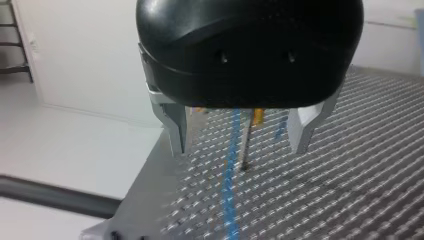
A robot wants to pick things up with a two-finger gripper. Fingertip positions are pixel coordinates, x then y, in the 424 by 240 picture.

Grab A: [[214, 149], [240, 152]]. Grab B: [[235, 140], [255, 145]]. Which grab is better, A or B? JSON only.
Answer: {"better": "B", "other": "finger_hits_object"}

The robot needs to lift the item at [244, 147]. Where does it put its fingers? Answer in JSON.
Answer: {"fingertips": [[234, 138], [256, 143]]}

